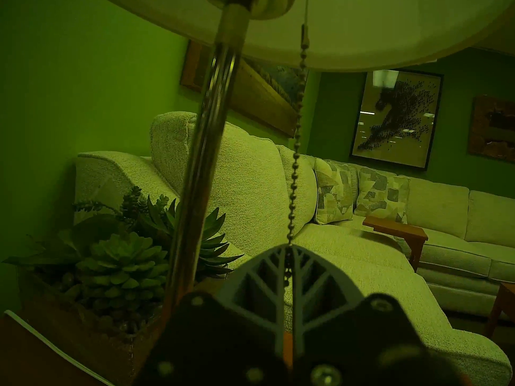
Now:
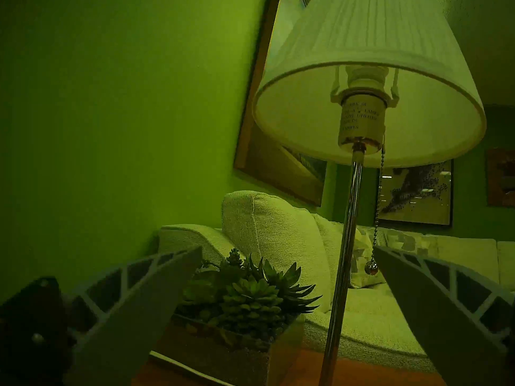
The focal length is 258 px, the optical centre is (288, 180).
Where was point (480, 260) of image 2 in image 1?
[449, 207]
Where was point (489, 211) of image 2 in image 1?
[467, 160]
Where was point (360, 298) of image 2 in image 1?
[321, 235]
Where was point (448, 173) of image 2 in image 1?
[432, 115]
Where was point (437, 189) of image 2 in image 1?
[417, 131]
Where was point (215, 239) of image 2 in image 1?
[136, 171]
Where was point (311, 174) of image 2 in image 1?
[284, 100]
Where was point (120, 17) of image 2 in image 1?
out of view
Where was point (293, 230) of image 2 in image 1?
[240, 163]
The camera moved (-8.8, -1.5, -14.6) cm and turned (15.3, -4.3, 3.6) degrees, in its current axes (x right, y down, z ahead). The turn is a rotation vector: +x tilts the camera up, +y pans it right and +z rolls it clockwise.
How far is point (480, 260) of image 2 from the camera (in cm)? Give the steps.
Match in image 1: (449, 207)
Lens distortion: too large to triangulate
Depth by eye ≈ 207.2 cm
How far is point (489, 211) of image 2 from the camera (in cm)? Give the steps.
Match in image 1: (467, 160)
Lens distortion: too large to triangulate
Depth by eye ≈ 239.7 cm
